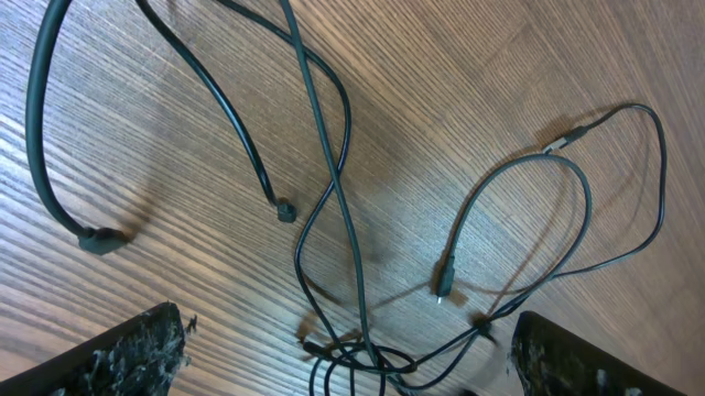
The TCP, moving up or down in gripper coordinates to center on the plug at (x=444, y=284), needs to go 4.3 in down.
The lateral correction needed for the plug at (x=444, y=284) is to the right.
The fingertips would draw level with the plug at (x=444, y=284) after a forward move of 5.9 in.
